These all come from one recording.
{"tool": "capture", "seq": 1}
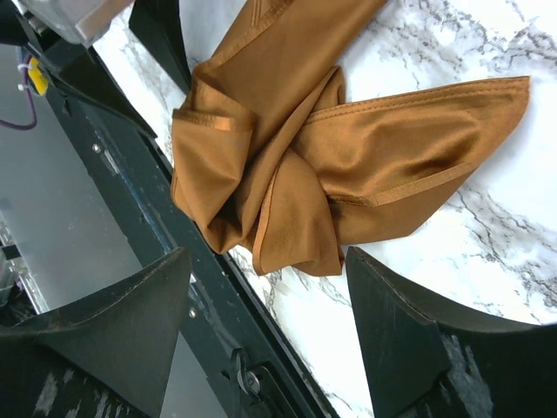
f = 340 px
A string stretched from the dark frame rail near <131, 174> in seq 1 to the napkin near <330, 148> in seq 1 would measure 271 millimeters.
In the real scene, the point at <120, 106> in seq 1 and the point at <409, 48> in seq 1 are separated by 196 millimeters, point to point.
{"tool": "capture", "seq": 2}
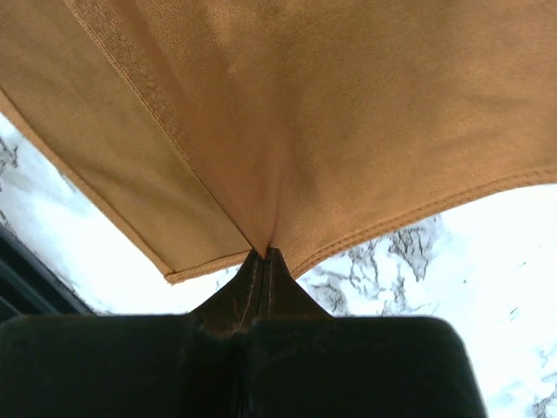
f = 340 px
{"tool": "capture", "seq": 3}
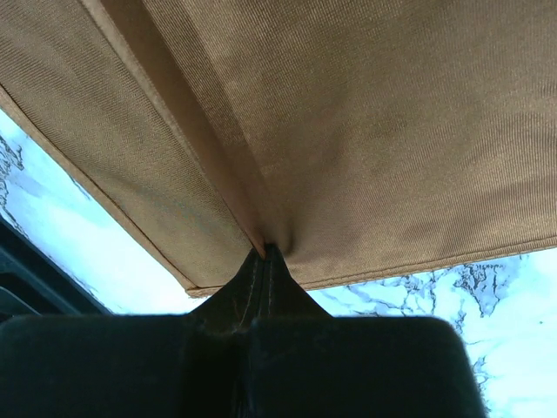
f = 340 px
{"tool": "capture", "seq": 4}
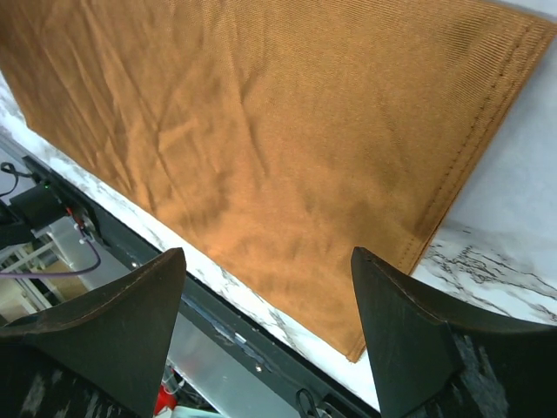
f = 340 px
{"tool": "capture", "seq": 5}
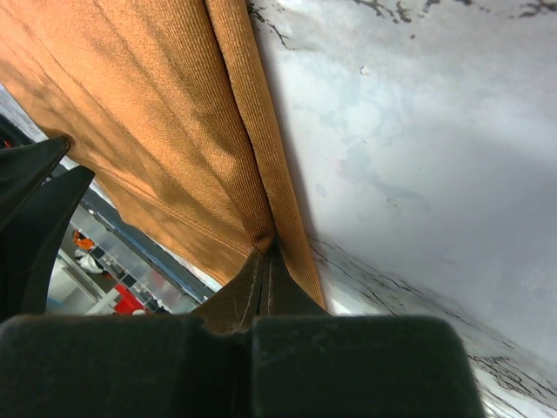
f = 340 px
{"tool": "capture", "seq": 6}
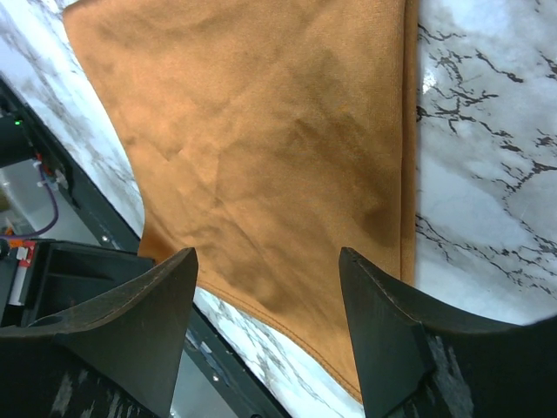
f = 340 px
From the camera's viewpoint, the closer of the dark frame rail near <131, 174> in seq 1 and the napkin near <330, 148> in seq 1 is the napkin.
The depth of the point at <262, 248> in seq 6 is 229 millimeters.
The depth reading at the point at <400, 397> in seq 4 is 91 millimeters.
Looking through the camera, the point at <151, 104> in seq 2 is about 136 millimeters away.
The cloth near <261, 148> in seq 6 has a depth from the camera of 185 millimeters.
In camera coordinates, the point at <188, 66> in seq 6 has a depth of 192 millimeters.
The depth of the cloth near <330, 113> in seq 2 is 136 millimeters.
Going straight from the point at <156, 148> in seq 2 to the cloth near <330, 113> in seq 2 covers 77 millimeters.
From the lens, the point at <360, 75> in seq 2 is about 126 millimeters away.
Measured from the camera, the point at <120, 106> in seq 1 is 240 millimeters away.
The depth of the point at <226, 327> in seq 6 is 342 millimeters.
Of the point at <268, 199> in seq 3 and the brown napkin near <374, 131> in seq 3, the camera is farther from the point at <268, 199> in seq 3.
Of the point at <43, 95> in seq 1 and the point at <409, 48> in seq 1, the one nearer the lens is the point at <409, 48> in seq 1.
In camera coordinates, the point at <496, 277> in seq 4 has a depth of 145 millimeters.
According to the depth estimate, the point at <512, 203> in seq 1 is 191 millimeters from the camera.
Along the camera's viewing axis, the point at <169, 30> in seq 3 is 92 millimeters out.
